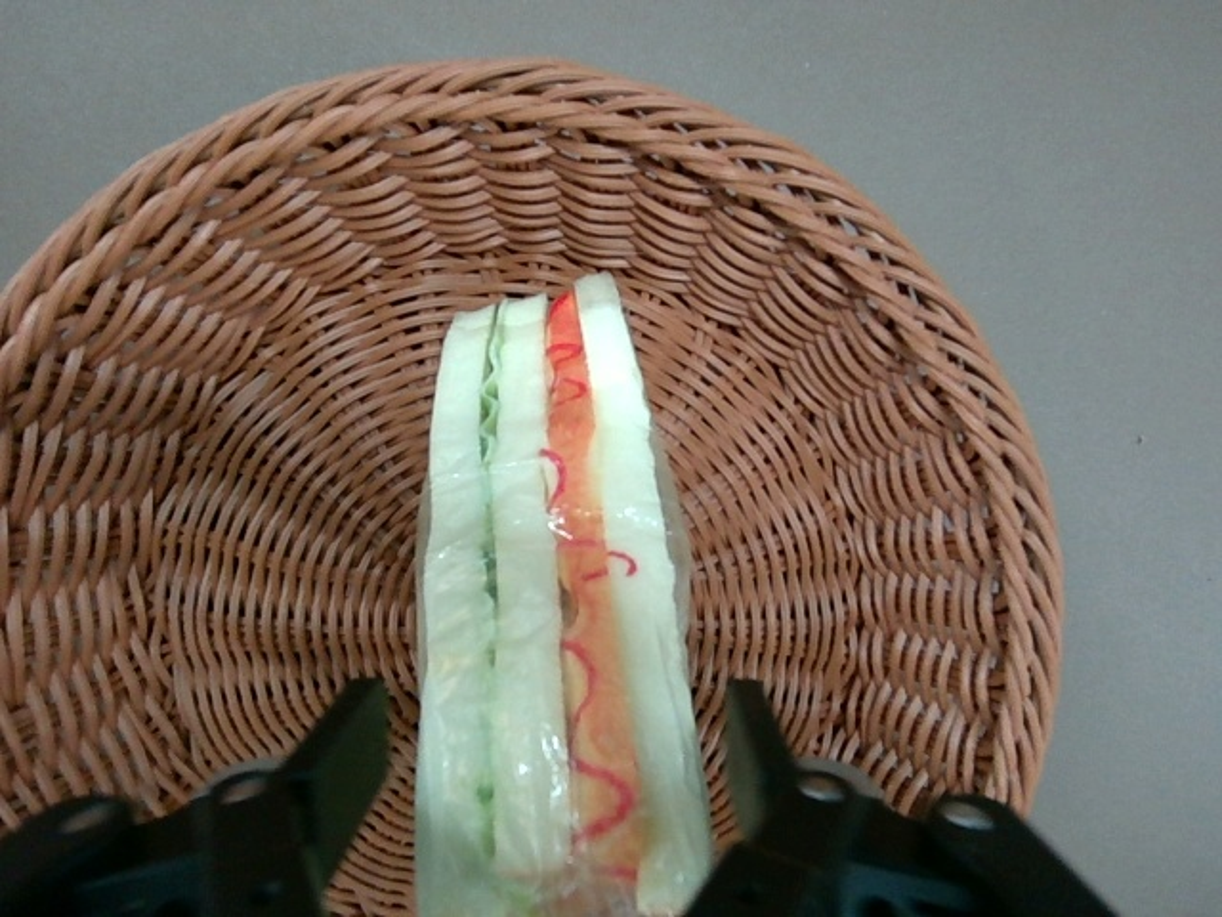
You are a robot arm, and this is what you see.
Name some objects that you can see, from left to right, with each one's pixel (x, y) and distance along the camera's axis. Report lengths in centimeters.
brown wicker basket: [216, 375], 21.5 cm
wrapped sandwich: [560, 768], 12.4 cm

